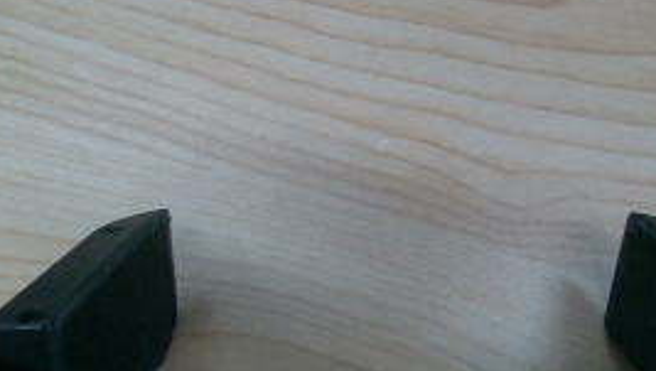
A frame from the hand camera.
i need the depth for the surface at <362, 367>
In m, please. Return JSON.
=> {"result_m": 0.096}
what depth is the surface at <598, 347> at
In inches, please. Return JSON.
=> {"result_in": 3.8}
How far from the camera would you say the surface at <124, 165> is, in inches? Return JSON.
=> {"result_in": 4.7}
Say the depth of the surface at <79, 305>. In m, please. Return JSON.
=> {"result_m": 0.063}
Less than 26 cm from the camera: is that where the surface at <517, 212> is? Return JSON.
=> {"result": true}
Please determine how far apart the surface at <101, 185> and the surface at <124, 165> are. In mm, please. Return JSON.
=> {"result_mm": 6}
